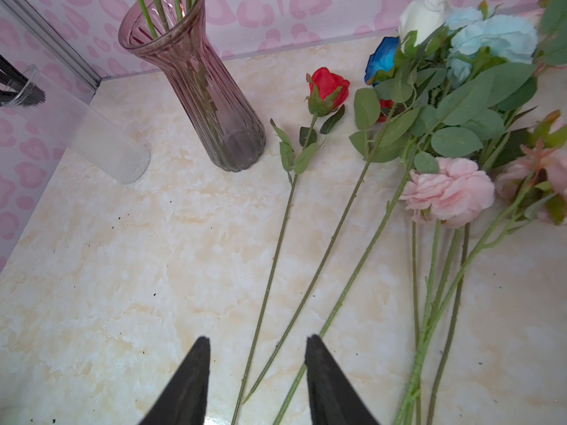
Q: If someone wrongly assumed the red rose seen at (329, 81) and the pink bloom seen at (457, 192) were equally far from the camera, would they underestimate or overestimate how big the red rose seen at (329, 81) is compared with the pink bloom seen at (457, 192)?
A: Underestimate
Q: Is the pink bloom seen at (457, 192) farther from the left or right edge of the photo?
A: Left
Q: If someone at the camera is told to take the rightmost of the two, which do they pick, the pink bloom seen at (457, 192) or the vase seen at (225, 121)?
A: The pink bloom
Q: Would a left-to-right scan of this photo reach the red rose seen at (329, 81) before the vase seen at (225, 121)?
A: No
